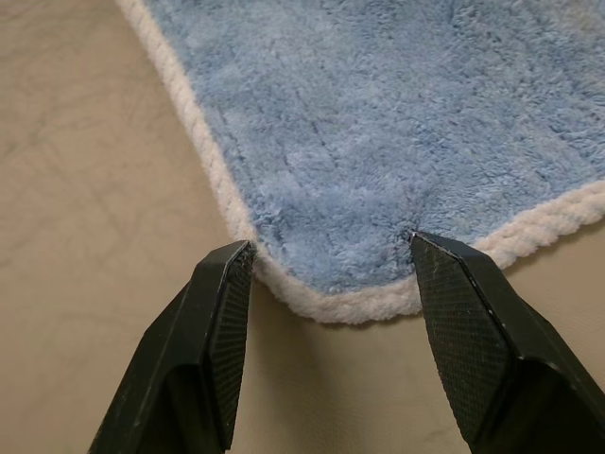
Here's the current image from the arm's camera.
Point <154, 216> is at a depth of 0.113 m.
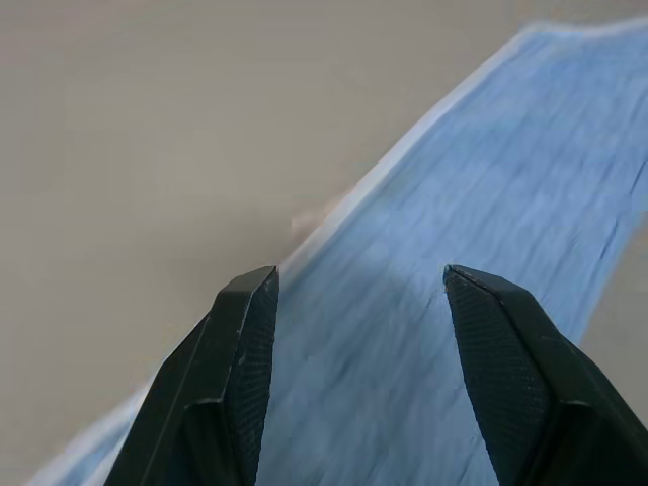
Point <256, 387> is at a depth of 0.076 m.
